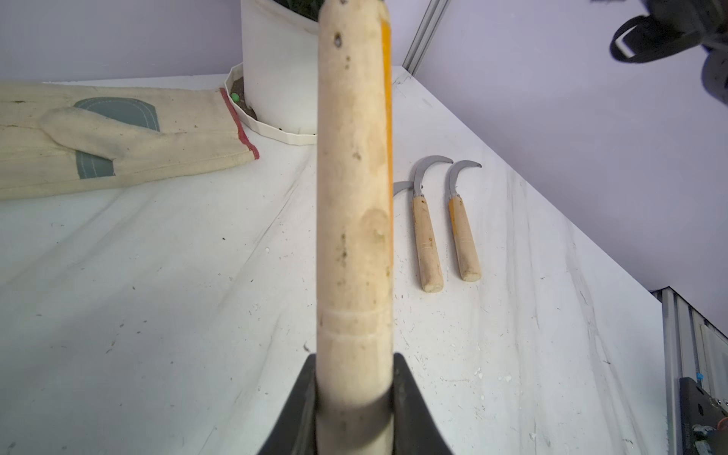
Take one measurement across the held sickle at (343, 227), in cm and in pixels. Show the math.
Physical size ≈ 2.1 cm
Edge pixels: (316, 227), (392, 227)
Size in the image = 392 − 316 = 76 px
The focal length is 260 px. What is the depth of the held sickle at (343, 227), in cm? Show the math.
Distance = focal length × physical size / size in the image = 260 × 2.1 / 76 = 7.2 cm
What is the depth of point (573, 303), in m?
0.38
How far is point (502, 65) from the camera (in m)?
0.57
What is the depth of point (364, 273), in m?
0.07
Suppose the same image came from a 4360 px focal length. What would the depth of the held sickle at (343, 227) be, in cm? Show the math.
Distance = focal length × physical size / size in the image = 4360 × 2.1 / 76 = 120.5 cm
